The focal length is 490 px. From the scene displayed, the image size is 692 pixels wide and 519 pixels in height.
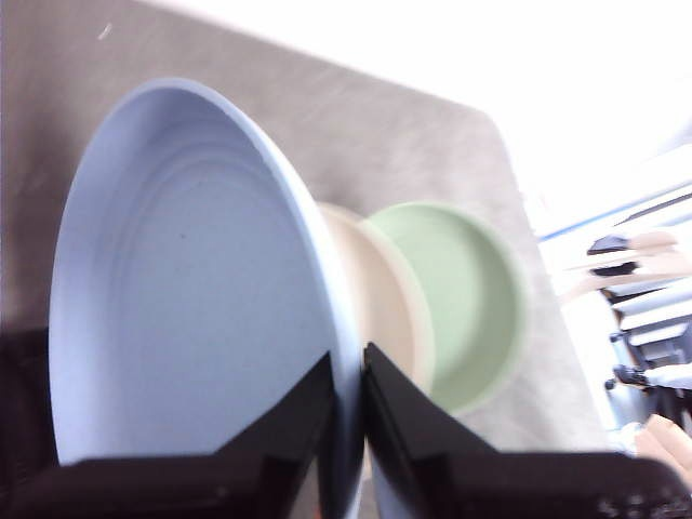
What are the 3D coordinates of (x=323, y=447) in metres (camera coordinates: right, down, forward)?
(-0.006, 0.034, 0.090)

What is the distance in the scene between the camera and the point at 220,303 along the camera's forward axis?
18.1 centimetres

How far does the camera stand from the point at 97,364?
0.229 m

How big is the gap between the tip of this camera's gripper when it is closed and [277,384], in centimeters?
4.7

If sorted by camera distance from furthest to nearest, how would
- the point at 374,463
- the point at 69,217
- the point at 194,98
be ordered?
the point at 69,217 → the point at 194,98 → the point at 374,463

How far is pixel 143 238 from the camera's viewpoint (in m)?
0.215

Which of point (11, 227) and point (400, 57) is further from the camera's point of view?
point (400, 57)

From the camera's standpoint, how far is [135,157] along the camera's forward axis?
0.205 meters

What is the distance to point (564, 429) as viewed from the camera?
0.767 m

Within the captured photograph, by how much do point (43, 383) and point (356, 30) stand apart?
0.533m

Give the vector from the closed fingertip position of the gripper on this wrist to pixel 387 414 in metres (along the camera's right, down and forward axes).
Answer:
(0.005, -0.001, -0.032)

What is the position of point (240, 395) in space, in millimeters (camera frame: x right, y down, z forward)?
(-40, 47, 173)

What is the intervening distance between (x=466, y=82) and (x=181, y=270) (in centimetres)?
69.6

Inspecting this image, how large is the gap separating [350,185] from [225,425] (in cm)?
46.2

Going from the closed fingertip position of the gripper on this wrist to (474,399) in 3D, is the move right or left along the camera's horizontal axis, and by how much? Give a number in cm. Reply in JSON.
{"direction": "right", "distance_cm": 10.3}

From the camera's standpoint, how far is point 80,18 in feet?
1.436

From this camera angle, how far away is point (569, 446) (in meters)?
0.760

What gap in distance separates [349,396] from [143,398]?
14.2 centimetres

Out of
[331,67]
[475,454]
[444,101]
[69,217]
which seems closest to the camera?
[475,454]

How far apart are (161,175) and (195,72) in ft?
1.161

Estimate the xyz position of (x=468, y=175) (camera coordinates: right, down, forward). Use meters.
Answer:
(0.191, -0.141, 0.819)

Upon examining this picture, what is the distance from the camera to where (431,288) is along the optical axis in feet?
1.517

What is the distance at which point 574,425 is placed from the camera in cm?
79.3

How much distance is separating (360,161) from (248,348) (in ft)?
1.628

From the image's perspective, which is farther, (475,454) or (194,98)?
(194,98)

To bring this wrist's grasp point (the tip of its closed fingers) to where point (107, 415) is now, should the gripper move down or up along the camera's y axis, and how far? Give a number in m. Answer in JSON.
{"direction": "down", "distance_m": 0.040}

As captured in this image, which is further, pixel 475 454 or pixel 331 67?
pixel 331 67
